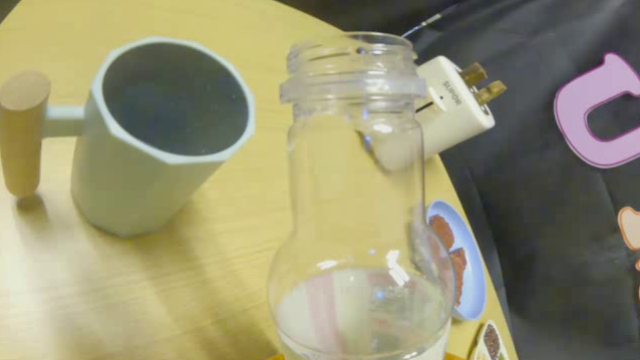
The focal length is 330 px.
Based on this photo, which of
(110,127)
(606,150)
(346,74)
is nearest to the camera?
(346,74)

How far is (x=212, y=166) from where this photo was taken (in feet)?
0.466

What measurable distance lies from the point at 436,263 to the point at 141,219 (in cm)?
16.1

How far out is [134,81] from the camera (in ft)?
0.556

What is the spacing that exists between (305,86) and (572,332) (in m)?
0.934

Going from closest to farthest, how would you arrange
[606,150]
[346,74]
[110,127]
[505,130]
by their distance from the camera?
[346,74] → [110,127] → [606,150] → [505,130]

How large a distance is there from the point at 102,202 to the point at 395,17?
961mm

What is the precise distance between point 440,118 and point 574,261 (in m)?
0.602

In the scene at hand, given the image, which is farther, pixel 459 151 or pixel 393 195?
pixel 459 151

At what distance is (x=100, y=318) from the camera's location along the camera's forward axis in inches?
5.96

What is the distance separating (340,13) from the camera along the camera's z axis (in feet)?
2.569

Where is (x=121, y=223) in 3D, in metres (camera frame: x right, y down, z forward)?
(-0.120, 0.024, 0.170)

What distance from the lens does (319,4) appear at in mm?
725

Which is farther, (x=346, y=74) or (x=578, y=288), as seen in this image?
(x=578, y=288)

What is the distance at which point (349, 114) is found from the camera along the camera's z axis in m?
0.086

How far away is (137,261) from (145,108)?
0.384ft

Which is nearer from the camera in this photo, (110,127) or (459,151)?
(110,127)

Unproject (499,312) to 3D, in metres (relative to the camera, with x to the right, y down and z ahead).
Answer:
(0.375, 0.314, 0.565)

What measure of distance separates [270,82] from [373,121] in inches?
13.83

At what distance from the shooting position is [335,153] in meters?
0.087

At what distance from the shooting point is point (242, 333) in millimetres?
209

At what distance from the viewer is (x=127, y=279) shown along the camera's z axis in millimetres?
178

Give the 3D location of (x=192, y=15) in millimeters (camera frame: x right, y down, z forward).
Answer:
(-182, -262, 370)
